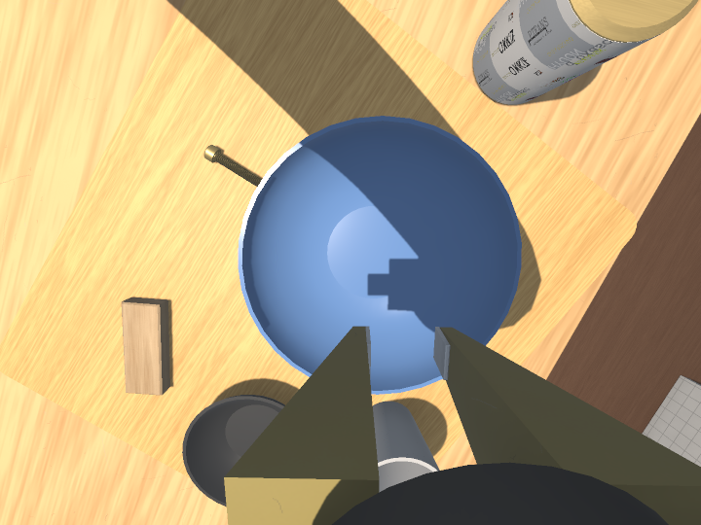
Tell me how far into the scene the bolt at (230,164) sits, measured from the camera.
0.271 meters

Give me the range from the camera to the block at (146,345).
0.293 meters

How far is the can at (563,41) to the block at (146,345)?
0.355 meters

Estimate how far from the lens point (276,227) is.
0.265 meters

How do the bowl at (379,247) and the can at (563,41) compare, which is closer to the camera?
the can

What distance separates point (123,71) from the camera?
0.266 meters

